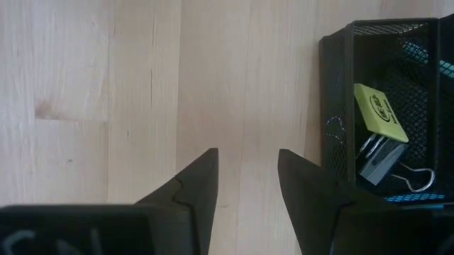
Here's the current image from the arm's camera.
**My fingers need to get to the organizer seen at (x=333, y=106). Left or right, up or down, forward or back, by how much each?**
right by 5.8cm / up by 1.7cm / forward by 4.6cm

**Work out how far left or right the binder clip seen at (x=386, y=163) is from the claw.**
right by 8.7cm

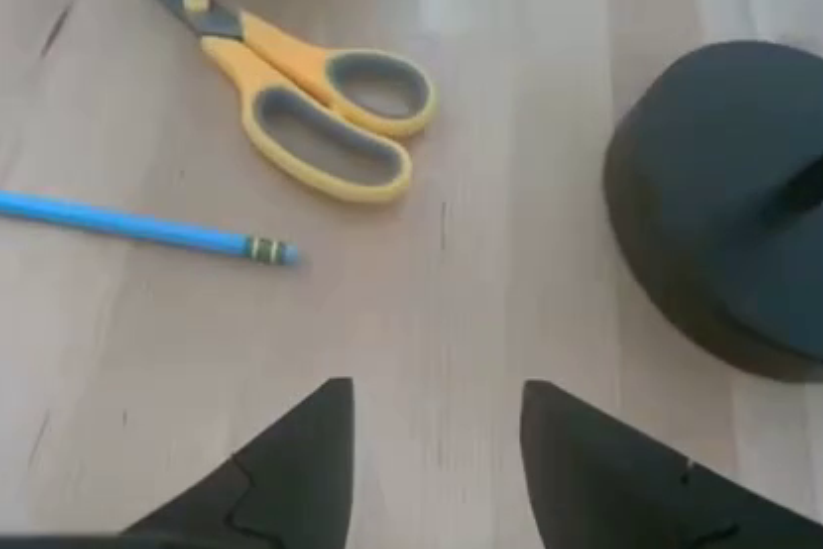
**My fingers need to get to the blue pencil. Left or right, up or down, forward or back, by how much each?**
left by 13.3cm / up by 1.7cm / forward by 12.4cm

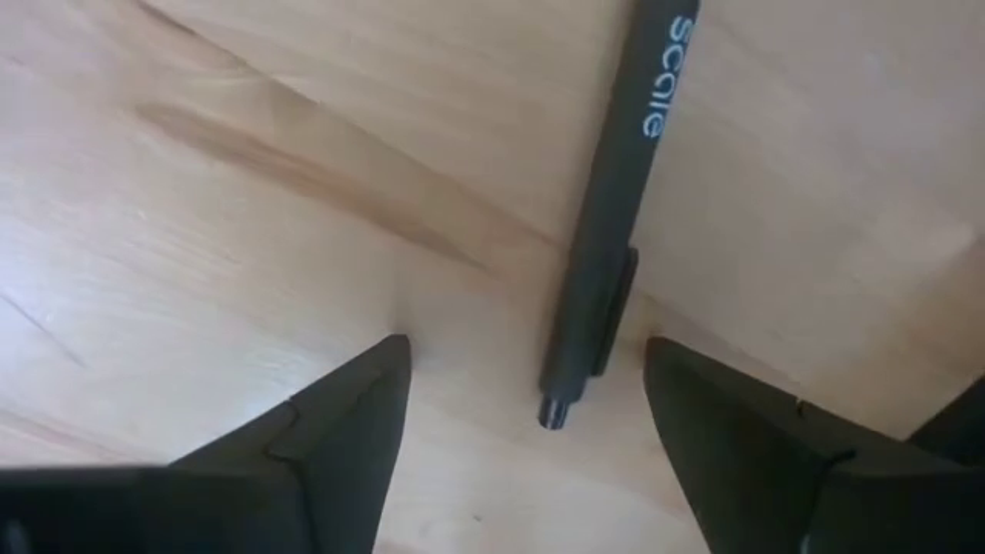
**My fingers need to get to the black pen. Left or right, up or down, forward or back, by how much each?**
right by 1.2cm / up by 3.0cm / back by 0.2cm

